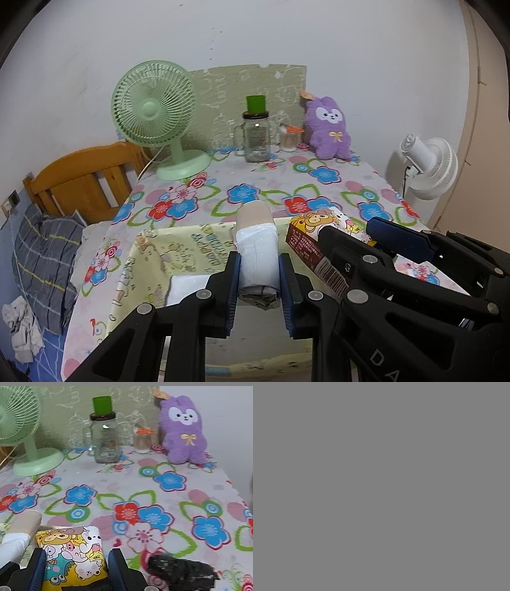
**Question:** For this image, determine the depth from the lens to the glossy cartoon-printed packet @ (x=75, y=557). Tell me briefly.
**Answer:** Estimated at 119 mm.

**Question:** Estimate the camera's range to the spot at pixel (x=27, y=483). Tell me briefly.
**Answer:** Somewhere near 491 mm.

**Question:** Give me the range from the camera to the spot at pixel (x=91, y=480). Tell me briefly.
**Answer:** It's 482 mm away.

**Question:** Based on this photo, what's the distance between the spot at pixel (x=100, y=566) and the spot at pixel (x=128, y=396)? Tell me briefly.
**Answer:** That's roughly 587 mm.

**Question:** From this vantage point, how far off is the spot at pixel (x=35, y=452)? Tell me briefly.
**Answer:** The depth is 556 mm.

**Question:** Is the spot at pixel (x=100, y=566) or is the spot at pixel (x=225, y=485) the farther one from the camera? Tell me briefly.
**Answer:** The spot at pixel (x=225, y=485), it's more distant.

